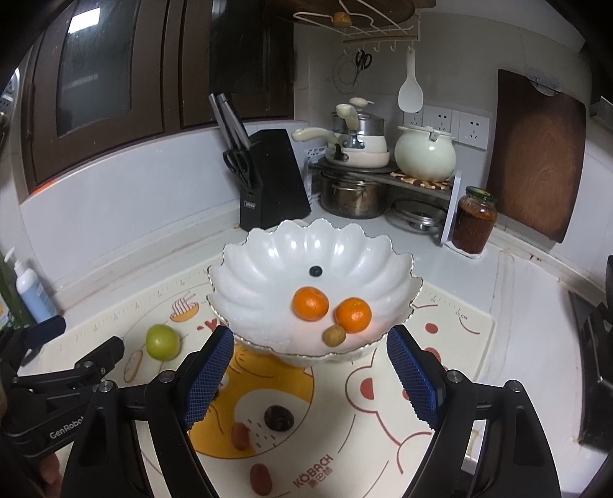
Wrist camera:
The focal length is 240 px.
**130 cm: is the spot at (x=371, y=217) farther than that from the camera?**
nope

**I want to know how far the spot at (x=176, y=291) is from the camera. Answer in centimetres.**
roughly 36.8 cm

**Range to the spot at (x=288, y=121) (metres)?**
roughly 0.619 m

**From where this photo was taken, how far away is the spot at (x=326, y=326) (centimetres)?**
roughly 30.2 cm

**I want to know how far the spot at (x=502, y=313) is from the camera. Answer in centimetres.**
roughly 31.0 cm

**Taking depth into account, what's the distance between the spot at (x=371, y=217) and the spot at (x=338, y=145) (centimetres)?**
roughly 21.1 cm

